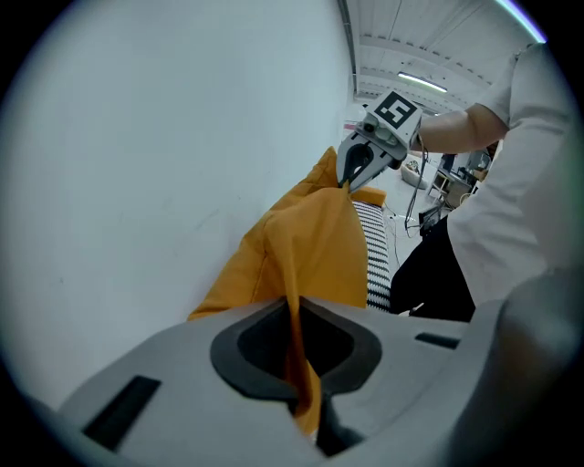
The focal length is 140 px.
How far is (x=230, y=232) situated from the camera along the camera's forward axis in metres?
0.347

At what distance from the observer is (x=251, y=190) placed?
38.3 cm

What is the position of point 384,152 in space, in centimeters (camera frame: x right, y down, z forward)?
(16.6, -14.0, 19.6)

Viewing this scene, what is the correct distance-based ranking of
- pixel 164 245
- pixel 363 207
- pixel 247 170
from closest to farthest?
pixel 164 245, pixel 247 170, pixel 363 207

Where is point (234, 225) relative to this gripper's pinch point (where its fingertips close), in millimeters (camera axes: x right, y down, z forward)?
(-157, -69, 247)

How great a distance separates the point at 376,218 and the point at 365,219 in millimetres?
137

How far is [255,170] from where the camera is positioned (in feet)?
1.217

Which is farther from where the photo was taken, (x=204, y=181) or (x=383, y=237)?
(x=383, y=237)

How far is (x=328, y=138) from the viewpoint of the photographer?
3.911 feet

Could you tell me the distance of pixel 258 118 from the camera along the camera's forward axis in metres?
0.309

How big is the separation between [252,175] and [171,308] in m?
0.383

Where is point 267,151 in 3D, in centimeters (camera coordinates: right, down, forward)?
(-7.1, -25.5, 40.2)

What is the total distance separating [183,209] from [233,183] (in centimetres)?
13.6

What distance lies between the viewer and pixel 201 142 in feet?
0.653

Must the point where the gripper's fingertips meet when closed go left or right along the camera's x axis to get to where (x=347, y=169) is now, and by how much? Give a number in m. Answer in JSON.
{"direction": "right", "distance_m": 0.096}

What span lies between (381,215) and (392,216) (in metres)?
0.870

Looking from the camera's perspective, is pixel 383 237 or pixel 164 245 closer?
pixel 164 245

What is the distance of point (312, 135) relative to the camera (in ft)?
2.479

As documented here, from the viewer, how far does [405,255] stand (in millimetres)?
1348

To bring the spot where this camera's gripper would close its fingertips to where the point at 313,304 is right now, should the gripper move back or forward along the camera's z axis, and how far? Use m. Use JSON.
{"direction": "back", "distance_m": 0.024}

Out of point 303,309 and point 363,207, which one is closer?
point 303,309

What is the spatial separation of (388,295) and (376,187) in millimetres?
2595

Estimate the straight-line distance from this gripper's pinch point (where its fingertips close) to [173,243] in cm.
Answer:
23.8

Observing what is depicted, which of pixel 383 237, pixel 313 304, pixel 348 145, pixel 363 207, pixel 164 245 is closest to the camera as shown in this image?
pixel 313 304

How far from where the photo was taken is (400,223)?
1736mm

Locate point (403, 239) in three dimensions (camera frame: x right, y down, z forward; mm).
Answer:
(1511, 104, 1532)

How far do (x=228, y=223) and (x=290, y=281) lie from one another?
284 millimetres
